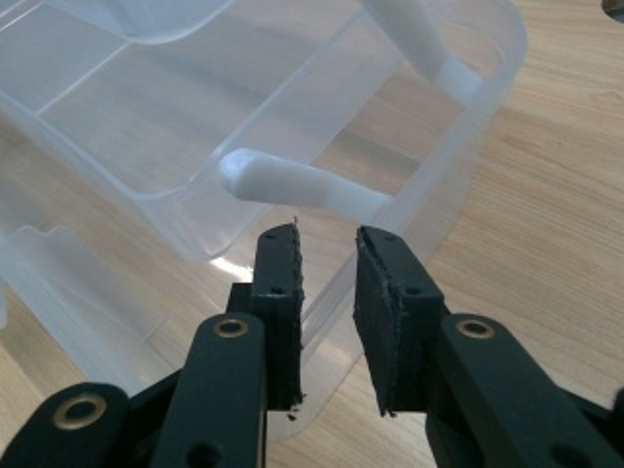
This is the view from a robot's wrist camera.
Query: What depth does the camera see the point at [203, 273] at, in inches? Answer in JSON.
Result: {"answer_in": 9.1}
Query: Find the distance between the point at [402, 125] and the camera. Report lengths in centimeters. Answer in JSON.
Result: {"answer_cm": 27.3}
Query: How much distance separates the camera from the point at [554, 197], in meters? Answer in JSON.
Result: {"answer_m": 0.231}
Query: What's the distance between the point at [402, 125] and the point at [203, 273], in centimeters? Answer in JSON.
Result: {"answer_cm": 15.4}
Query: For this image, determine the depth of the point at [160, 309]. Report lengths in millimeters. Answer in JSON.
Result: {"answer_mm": 223}
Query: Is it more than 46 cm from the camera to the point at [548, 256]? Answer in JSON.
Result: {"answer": false}
